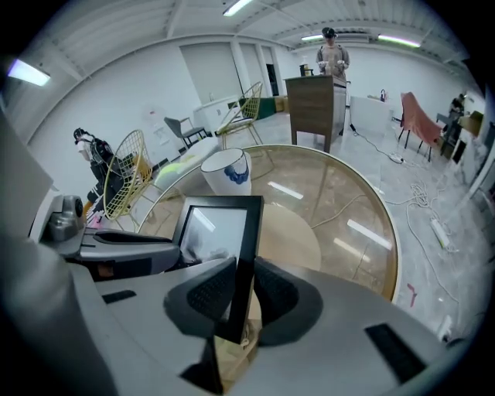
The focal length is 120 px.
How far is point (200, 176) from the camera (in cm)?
43.4
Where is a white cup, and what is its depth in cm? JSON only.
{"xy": [226, 171], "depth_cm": 15.8}
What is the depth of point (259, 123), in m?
2.505
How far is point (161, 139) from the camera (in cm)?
188.1
